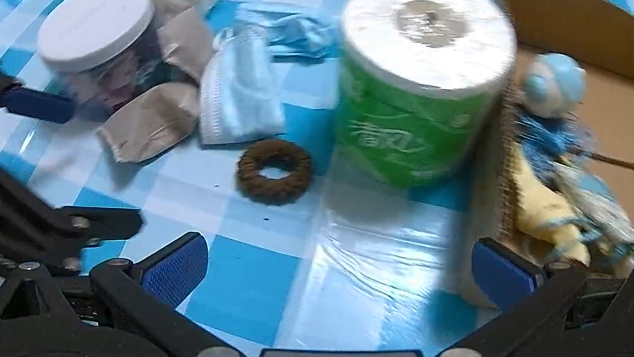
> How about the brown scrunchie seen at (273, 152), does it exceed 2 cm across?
Yes
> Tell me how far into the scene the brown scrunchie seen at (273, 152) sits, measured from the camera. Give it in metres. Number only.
0.261
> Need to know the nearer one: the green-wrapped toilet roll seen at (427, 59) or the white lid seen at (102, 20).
green-wrapped toilet roll
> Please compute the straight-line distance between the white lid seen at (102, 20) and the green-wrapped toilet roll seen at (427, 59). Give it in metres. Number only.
0.227
